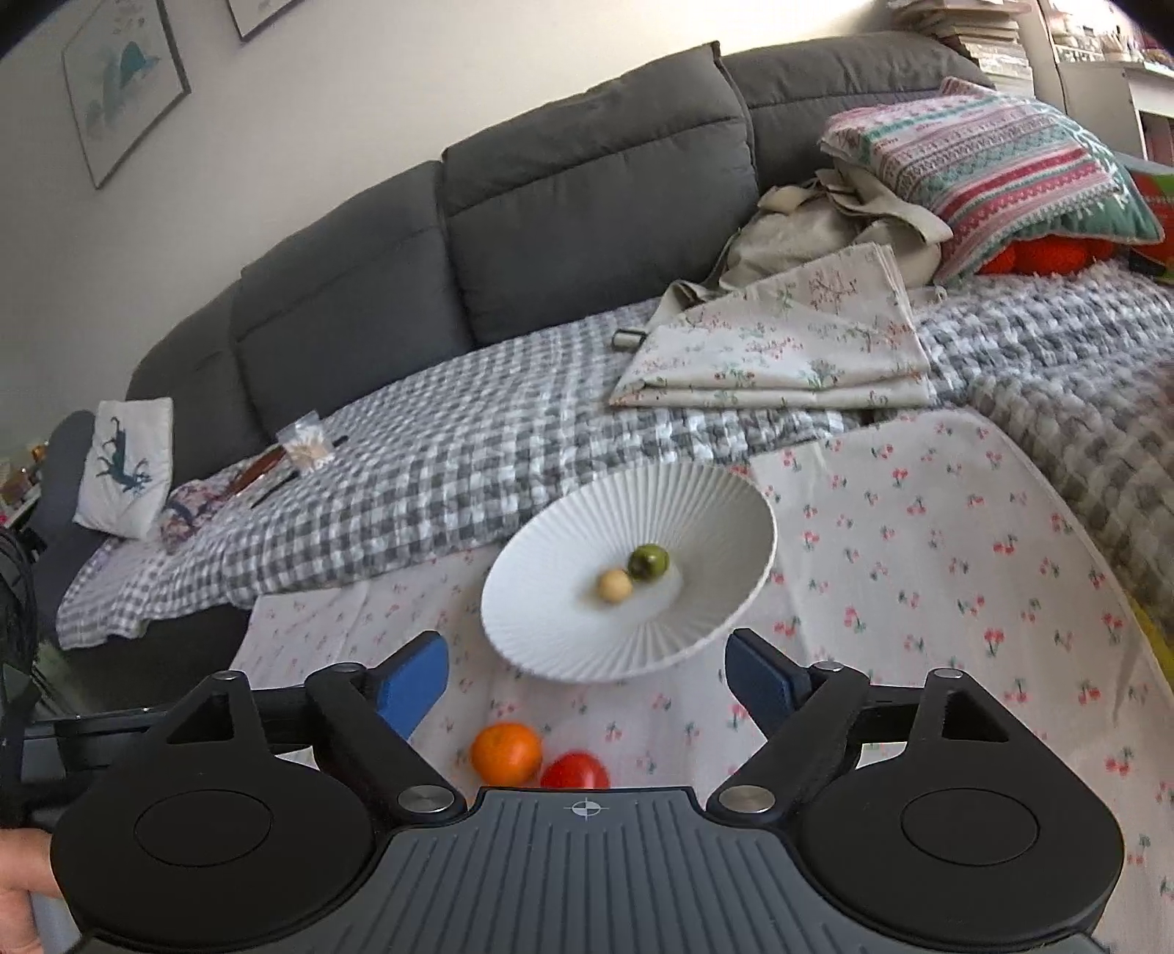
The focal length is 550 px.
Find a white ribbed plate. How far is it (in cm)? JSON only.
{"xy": [544, 617], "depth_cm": 39.0}
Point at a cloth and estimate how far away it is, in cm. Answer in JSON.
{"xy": [825, 332], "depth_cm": 50.8}
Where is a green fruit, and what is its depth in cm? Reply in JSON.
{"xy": [650, 561], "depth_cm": 39.5}
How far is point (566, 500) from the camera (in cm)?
47.0
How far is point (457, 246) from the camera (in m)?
0.94
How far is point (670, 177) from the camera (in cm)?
78.5
